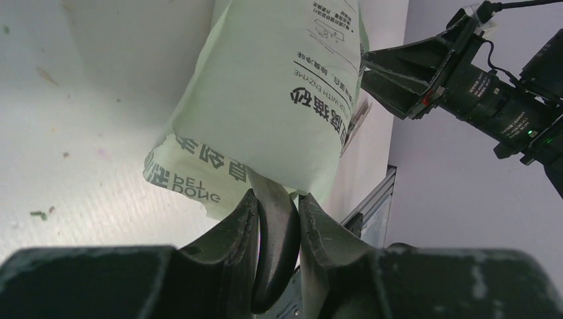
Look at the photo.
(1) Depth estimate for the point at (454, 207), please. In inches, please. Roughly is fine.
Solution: 27in.
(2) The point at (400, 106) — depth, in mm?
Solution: 358mm.
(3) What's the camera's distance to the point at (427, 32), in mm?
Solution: 580mm.
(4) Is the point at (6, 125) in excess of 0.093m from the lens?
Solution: Yes.
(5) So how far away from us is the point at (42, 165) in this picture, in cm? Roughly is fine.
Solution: 16cm.
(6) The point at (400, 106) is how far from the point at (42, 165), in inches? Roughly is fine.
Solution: 14in.
